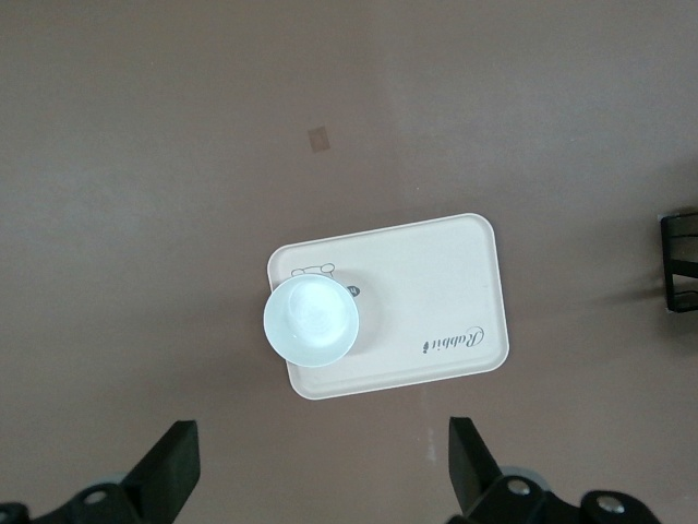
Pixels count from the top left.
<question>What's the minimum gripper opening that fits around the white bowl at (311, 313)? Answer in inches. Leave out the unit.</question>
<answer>4.6</answer>
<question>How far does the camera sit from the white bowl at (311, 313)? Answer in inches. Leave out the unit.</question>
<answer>22.3</answer>
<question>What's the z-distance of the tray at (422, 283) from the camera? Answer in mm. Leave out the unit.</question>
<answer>573</answer>
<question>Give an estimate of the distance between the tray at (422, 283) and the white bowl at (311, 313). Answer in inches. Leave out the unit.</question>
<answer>6.1</answer>
